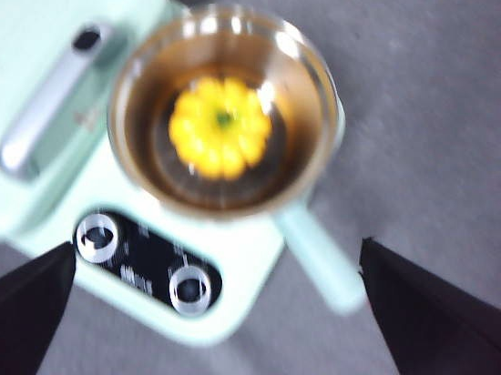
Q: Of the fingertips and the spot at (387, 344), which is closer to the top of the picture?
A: the fingertips
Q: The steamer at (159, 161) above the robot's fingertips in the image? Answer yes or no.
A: yes
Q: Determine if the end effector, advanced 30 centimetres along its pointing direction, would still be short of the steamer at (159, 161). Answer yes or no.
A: no
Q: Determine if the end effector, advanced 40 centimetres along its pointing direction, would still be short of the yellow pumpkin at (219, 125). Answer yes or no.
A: no
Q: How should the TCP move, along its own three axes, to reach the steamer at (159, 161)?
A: left by 0.044 metres / down by 0.045 metres / forward by 0.185 metres
